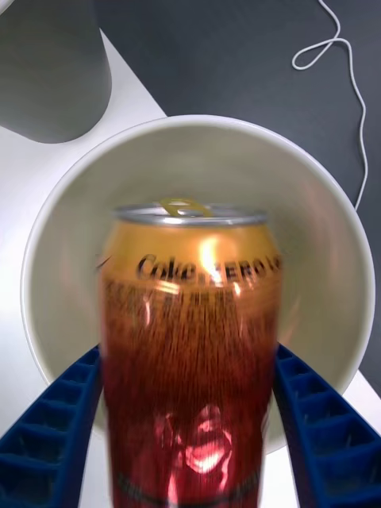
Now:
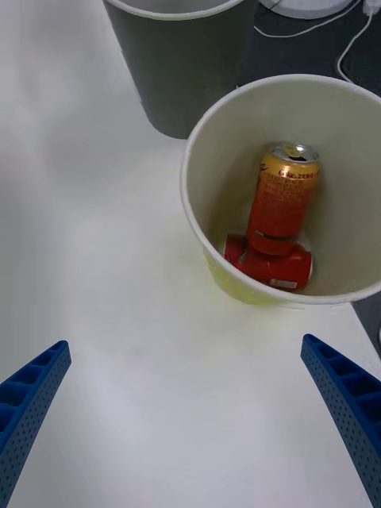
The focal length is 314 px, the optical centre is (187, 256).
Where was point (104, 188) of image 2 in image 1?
out of view
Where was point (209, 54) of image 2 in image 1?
[28, 61]
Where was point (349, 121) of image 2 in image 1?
[244, 156]
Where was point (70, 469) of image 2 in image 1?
out of view
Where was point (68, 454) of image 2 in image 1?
out of view
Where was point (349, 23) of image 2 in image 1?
out of view
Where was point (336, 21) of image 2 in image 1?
out of view
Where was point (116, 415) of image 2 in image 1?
[96, 467]
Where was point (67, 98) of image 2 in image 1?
out of view
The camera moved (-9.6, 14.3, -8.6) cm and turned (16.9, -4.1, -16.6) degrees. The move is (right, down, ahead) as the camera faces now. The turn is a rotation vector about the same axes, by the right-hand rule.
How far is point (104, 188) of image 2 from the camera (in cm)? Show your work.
Match in image 1: out of view, so can't triangulate
Depth ≈ 54.0 cm
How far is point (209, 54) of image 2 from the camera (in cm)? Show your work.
Match in image 1: (28, 61)
Lens distortion: too large to triangulate
Depth ≈ 37.6 cm
